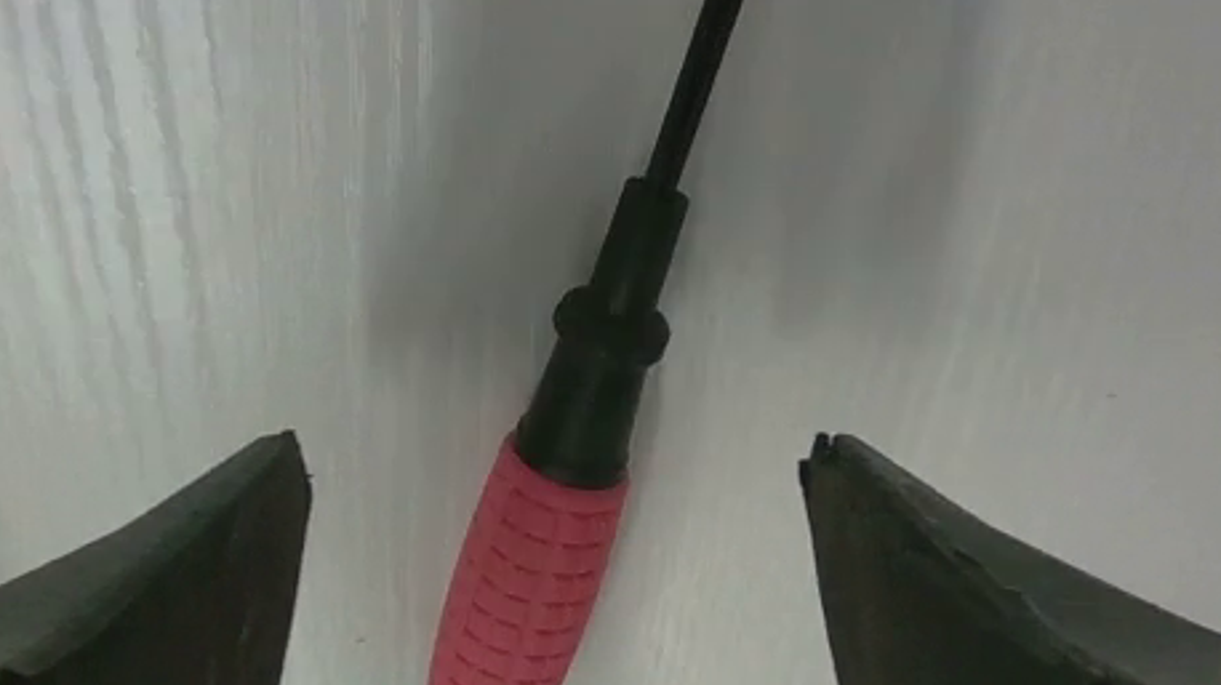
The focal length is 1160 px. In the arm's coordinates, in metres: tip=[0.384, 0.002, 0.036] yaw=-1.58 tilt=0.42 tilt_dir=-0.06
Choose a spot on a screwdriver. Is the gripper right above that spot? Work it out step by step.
Screwdriver: at (545, 523)
Where the gripper would land: (553, 380)
Offset right in the image ~ -0.001 m
Offset up in the image ~ -0.022 m
Image right, in the arm's axes = (cos(yaw), sin(yaw)) = (cos(-1.58), sin(-1.58)) = (-0.009, -1.000)
Image up, in the arm's axes = (-sin(yaw), cos(yaw)) = (1.000, -0.009)
Move = offset right * image right + offset up * image up = -0.001 * (-0.009, -1.000) + (-0.022) * (1.000, -0.009) = (-0.022, 0.001) m
New position = tip + move = (0.384, 0.002) + (-0.022, 0.001) = (0.362, 0.003) m
Length of the move = sqrt((-0.022)**2 + 0.001**2) = 0.022 m
Lined up (within 0.02 m)? 0.022 >= 0.02, so no
